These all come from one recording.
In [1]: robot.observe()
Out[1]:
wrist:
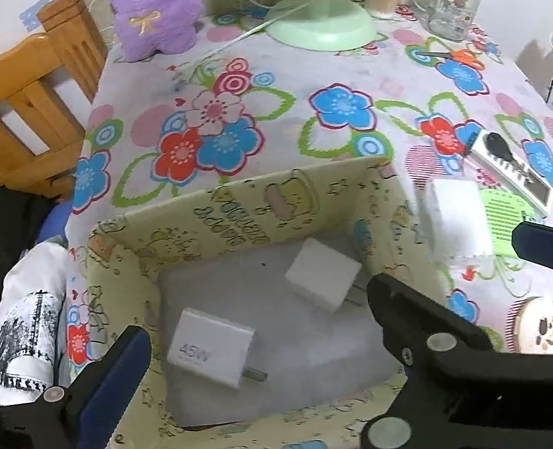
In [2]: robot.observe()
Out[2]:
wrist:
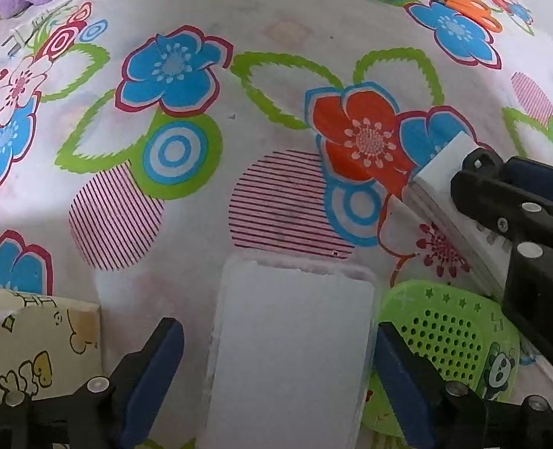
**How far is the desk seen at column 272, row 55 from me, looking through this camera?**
Around 6.6 inches

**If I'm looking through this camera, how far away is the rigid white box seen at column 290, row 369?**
Around 3.7 inches

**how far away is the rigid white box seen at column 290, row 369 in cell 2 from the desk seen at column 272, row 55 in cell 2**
Around 6.6 inches

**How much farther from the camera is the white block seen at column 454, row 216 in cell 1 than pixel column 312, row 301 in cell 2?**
5.4 inches

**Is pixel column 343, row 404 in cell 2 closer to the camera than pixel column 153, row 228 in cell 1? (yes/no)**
Yes

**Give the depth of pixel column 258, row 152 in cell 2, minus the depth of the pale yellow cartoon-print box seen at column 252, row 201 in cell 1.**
-1.6 inches

